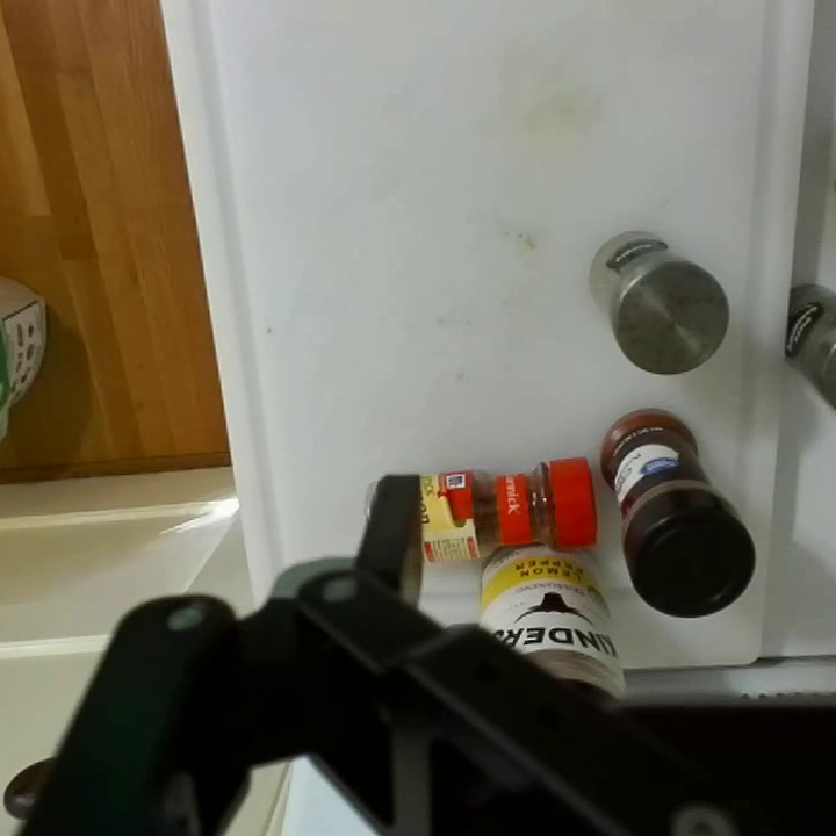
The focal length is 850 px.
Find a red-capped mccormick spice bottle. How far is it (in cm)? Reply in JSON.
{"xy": [488, 510], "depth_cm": 41.1}
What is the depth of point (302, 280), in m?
0.415
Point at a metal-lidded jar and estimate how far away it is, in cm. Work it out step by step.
Position in the image: (664, 304)
Edges: (610, 326), (711, 273)
Size in pixels = sqrt((711 - 610)^2 + (326 - 273)^2) = 114 px
Actual size ≈ 4.2 cm
Depth = focal length * actual size / size in pixels = 850 * 4.2 / 114 = 31.3 cm
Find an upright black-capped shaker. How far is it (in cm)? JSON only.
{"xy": [676, 510], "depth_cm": 33.5}
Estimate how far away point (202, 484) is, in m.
1.356
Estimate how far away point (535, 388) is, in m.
0.431
